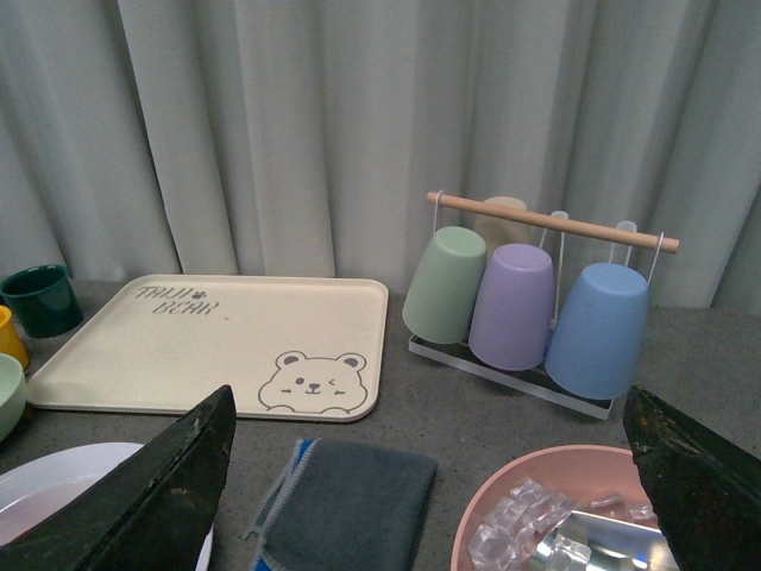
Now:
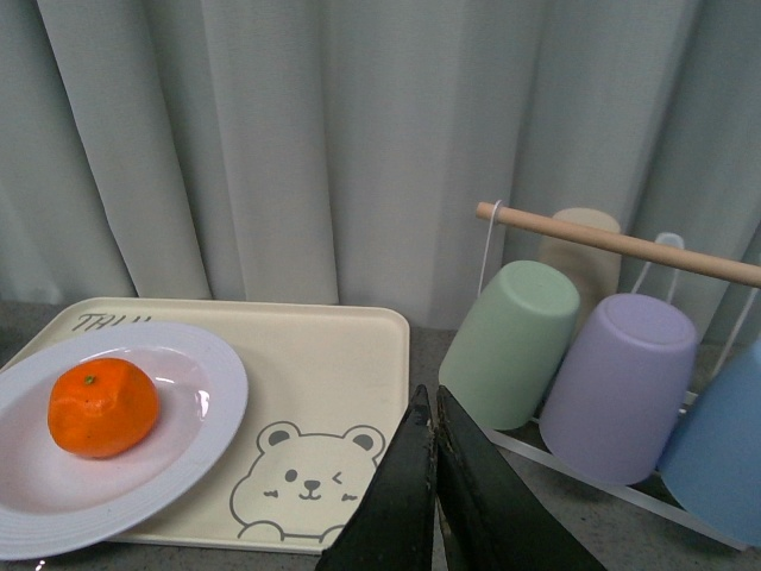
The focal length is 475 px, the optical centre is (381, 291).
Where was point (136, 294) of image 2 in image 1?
[181, 271]
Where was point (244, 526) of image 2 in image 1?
[268, 408]
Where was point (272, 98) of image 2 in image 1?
[287, 123]
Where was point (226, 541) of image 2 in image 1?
[256, 414]
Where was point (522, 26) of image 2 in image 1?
[457, 72]
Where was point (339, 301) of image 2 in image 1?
[336, 274]
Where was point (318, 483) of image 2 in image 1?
[318, 385]
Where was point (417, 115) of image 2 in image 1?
[388, 134]
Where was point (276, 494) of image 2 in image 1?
[289, 391]
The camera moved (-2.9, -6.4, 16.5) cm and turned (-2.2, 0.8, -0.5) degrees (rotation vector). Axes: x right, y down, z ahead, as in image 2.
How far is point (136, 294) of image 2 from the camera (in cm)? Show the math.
In image 1: (181, 271)
Lens distortion: small
Corrected for the turn = (181, 271) rotated by (2.2, -0.8, 0.5) degrees = (173, 251)
Shift in y = 251 − 294 = -43 px
Pixels from centre = 251 − 291 = -40 px
Depth = (focal length × move down − pixels from centre × move ahead) / shift = (475 × (-6.4) − (-40) × 16.5) / (-43) = (-3040 − (-660)) / (-43) = -2380 / (-43) = 55.3 cm
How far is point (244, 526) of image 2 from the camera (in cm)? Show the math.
In image 1: (268, 408)
Lens distortion: small
Corrected for the turn = (268, 408) rotated by (2.2, -0.8, 0.5) degrees = (261, 388)
Shift in y = 388 − 526 = -138 px
Pixels from centre = 388 − 291 = 97 px
Depth = (focal length × move down − pixels from centre × move ahead) / shift = (475 × (-6.4) − 97 × 16.5) / (-138) = (-3040 − 1600.5) / (-138) = -4640.5 / (-138) = 33.6 cm
